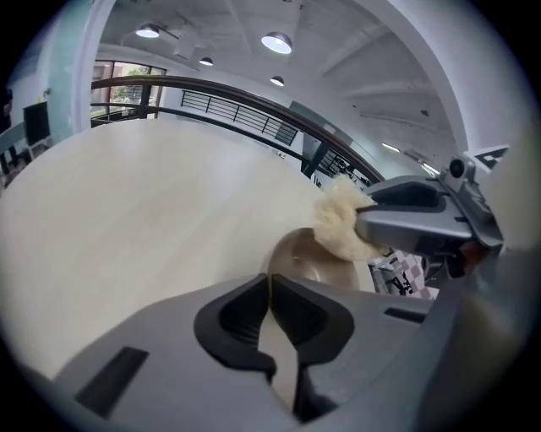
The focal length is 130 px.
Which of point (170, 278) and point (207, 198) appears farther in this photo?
point (207, 198)

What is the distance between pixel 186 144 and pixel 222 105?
6.998 metres

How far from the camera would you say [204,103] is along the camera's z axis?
4.494m

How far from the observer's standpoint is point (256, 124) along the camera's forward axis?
551.9 centimetres

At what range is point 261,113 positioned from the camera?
511.4 cm

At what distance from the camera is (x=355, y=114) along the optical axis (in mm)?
4568

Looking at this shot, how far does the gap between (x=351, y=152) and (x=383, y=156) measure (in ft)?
26.862

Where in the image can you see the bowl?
[305, 263]

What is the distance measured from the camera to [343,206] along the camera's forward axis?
0.091 m

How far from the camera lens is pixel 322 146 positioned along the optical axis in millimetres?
756

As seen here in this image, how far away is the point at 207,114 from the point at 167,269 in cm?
744.8

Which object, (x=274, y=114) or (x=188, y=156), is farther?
(x=274, y=114)

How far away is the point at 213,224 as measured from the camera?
0.169 meters

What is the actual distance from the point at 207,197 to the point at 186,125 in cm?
49.4

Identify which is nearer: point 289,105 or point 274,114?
point 274,114

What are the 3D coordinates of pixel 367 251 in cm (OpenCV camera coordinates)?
(8.3, 3.3, 9.0)

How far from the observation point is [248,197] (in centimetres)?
24.5

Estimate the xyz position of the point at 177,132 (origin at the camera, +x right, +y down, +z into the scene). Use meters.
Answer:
(-0.325, -0.287, 0.344)
